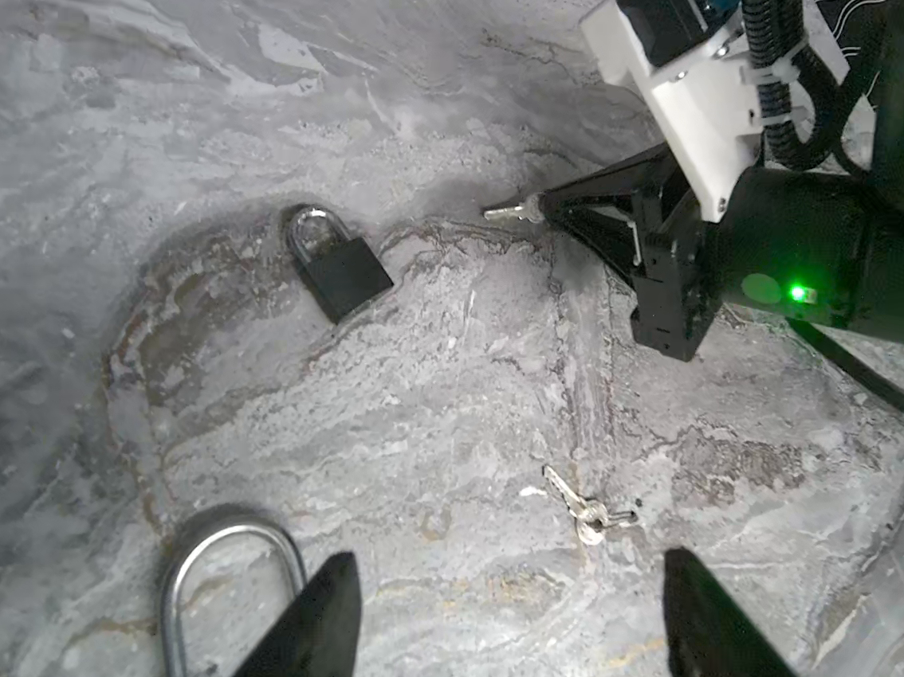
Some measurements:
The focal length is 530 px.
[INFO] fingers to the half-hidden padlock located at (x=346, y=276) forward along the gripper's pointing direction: 0.157 metres
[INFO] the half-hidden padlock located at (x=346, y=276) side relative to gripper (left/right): left
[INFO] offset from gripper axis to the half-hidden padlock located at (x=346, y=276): 0.074 metres left, 0.021 metres down
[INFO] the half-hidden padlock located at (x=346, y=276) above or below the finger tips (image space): above
